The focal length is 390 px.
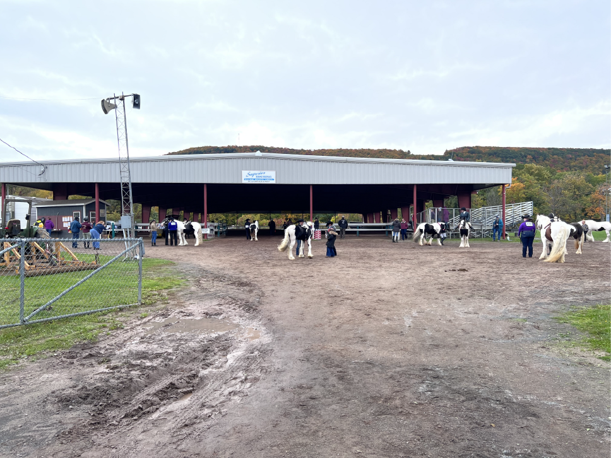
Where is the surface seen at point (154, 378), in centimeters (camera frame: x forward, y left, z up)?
(464, 180, -178)

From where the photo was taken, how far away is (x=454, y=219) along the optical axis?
99.3 feet

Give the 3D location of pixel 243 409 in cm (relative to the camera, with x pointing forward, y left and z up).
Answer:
(385, 61, -178)

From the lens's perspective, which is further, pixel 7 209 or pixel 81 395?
pixel 7 209

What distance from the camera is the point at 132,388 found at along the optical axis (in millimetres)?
4348

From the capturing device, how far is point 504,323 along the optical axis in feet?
22.0

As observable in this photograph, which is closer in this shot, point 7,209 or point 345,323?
point 345,323

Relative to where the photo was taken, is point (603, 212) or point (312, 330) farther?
point (603, 212)

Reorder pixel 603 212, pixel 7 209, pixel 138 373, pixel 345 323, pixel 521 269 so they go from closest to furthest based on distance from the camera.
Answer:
pixel 138 373 → pixel 345 323 → pixel 521 269 → pixel 7 209 → pixel 603 212

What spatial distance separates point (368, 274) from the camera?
39.3 feet

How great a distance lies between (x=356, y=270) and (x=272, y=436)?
9763mm

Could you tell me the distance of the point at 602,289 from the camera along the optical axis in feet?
30.1

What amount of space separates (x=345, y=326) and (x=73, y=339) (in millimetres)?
4219

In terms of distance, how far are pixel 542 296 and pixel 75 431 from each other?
9058 mm

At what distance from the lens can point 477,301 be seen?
833 cm

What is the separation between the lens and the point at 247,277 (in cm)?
1151

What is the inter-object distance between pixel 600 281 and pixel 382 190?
26202 millimetres

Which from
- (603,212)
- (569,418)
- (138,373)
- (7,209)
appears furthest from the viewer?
(603,212)

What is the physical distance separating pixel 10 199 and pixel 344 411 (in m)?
16.8

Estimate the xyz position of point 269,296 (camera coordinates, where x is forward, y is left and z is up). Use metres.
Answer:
(9.04, 0.83, -1.58)

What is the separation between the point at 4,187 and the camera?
2833cm

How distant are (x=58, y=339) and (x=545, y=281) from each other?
11.2 metres

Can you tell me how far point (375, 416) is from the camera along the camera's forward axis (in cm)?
362
